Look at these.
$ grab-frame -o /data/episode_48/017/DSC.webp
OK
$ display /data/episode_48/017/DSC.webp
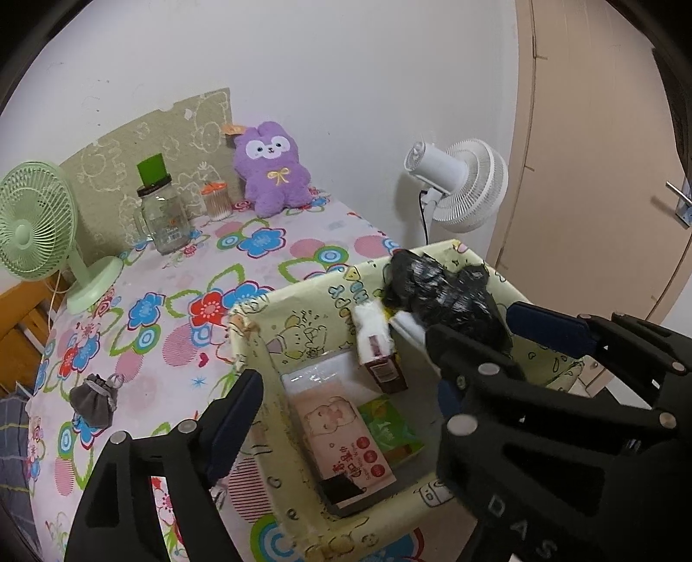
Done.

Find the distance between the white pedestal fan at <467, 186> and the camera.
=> around 23.5 inches
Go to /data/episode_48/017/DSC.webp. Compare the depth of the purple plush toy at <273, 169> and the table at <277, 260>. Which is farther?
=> the purple plush toy
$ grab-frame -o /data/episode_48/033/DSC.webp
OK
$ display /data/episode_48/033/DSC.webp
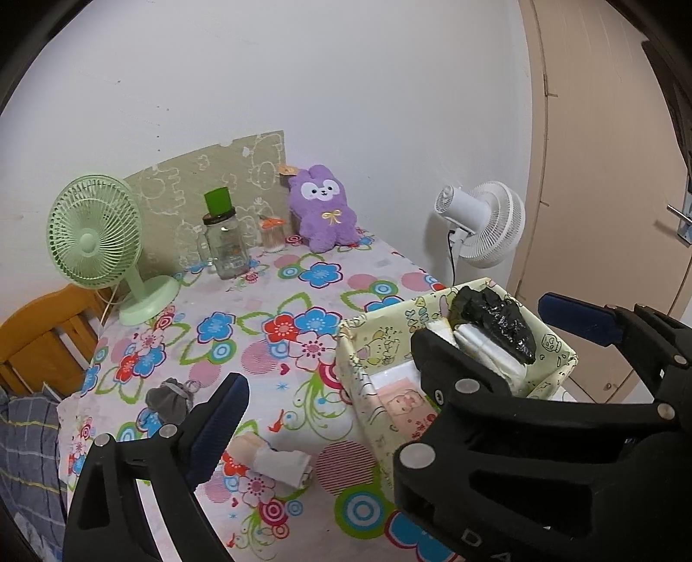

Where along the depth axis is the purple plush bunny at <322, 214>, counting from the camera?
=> around 22.1 inches
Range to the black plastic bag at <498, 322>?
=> around 8.9 inches
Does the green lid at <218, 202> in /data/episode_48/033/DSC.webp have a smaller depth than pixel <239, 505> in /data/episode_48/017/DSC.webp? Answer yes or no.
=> no
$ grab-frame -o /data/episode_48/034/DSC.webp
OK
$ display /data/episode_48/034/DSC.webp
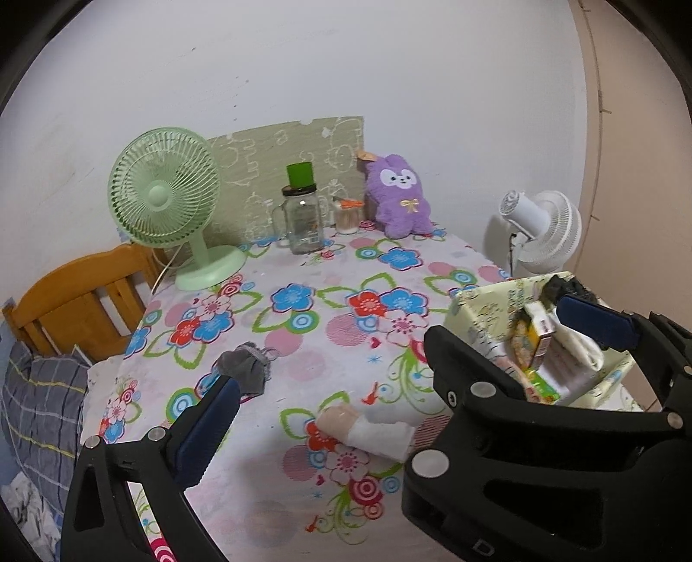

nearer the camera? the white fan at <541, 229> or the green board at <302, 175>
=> the green board
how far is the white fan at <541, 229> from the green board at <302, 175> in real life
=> around 27.3 inches
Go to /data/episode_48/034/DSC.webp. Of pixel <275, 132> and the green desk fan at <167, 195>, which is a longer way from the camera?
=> pixel <275, 132>
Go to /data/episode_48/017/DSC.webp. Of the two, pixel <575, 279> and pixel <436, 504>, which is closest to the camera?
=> pixel <436, 504>
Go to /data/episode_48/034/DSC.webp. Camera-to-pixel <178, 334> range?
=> around 14.6 inches
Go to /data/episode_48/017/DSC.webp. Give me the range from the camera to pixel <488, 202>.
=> around 21.9 inches
